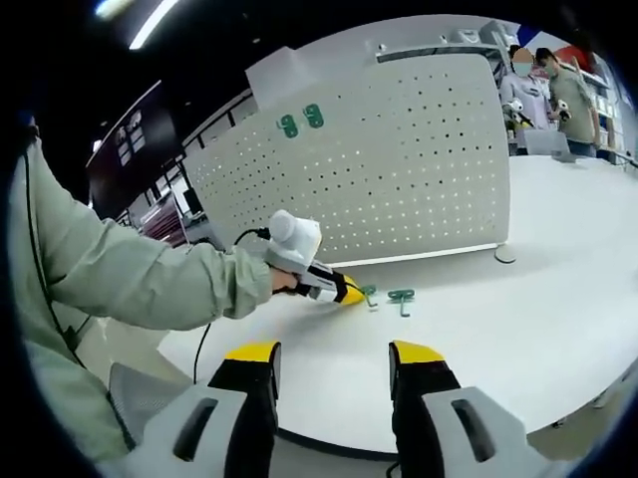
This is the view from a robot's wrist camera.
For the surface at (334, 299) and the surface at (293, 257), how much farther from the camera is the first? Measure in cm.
4.5
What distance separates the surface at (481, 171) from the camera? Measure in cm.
27.6
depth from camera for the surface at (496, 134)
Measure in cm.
23.1
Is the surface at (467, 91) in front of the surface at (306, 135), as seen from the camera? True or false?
True
